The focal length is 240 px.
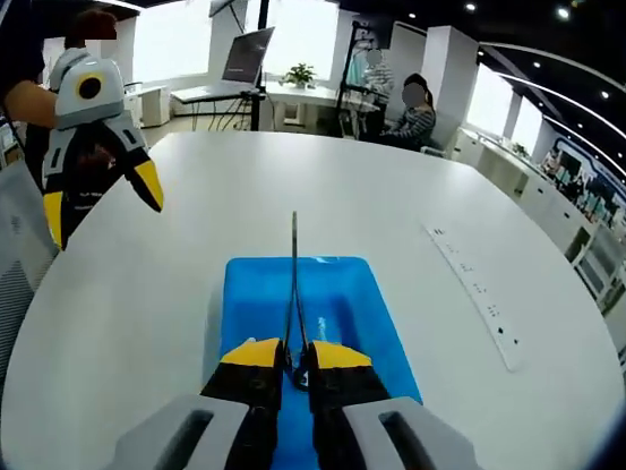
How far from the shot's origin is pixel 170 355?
0.156 metres

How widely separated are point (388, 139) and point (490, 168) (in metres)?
1.588

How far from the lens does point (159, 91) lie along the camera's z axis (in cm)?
281.4

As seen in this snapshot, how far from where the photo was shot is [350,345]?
194 millimetres

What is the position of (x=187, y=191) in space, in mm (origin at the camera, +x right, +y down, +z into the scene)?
(-207, -72, 353)

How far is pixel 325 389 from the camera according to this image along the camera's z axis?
68 mm

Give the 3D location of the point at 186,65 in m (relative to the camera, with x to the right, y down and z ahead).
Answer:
(-2.248, -3.111, 3.074)

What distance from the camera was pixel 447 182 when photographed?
0.593 metres

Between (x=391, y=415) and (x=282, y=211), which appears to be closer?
(x=391, y=415)

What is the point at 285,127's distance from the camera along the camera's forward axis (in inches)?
122.99

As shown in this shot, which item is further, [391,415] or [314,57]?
[314,57]

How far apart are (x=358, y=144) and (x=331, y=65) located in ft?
12.795

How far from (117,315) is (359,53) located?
202.3 centimetres

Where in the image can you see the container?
[359,297]

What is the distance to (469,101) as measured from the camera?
318.7 centimetres

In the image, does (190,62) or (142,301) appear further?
(190,62)

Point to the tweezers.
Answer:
(294, 274)

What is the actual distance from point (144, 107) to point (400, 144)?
3990 mm

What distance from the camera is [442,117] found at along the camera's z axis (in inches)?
70.09
